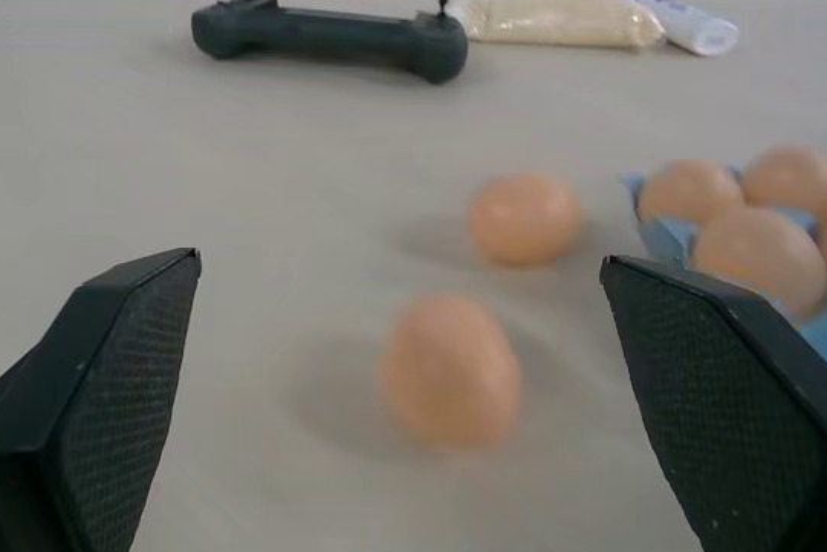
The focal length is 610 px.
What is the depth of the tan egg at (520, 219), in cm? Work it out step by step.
True size ~ 4.9 cm
Edge pixels: (468, 219), (583, 219)
Size in pixels = 583 - 468 = 115 px
Depth = focal length * true size / size in pixels = 610 * 4.9 / 115 = 26.0 cm
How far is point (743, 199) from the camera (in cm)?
25.2
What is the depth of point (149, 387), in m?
0.078
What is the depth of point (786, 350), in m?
0.065
